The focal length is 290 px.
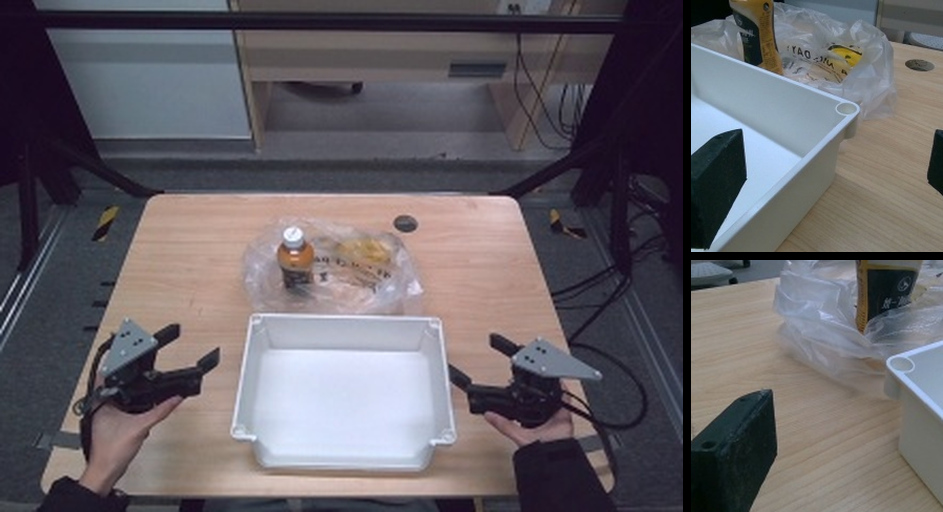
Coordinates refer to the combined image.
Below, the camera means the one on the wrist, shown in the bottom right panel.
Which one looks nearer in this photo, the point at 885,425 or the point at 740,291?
the point at 885,425

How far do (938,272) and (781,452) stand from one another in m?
0.30

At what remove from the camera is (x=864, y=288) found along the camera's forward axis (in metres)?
0.26

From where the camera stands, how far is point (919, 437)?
0.631 ft

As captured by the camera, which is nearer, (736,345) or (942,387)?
(942,387)

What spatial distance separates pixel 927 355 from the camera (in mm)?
204

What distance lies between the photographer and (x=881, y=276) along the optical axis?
0.24 m

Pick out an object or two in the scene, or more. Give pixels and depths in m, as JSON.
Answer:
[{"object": "bottle", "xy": [886, 273], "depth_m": 0.236}]

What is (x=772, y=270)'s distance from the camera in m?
2.07

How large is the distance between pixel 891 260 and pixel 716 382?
0.20m

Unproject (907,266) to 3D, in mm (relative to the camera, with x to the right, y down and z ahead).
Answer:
(73, -98, 231)

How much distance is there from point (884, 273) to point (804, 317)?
0.244 feet

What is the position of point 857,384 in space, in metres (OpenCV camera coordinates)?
(0.039, -0.001, 0.276)

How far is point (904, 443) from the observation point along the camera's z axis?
216 millimetres

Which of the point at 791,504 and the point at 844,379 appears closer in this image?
the point at 791,504

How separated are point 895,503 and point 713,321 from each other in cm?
31.6

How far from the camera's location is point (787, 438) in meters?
0.25

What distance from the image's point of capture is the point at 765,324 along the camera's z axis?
1.274ft
